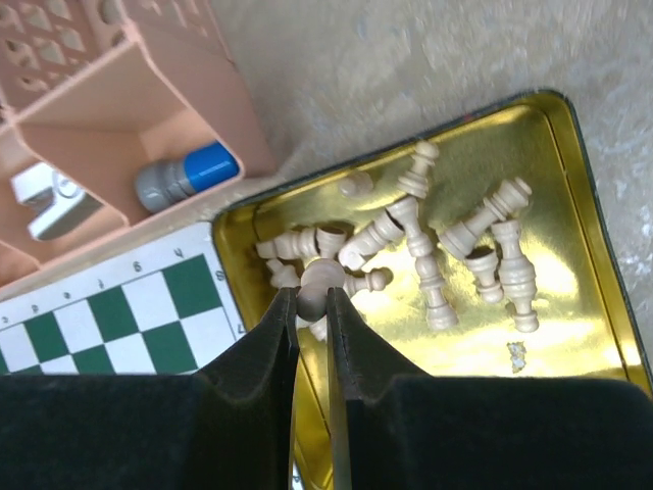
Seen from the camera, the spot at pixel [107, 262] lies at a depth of 31.3 centimetres.
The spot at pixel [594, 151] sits 21.6 centimetres from the camera.
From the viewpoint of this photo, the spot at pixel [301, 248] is 24.8 centimetres away.
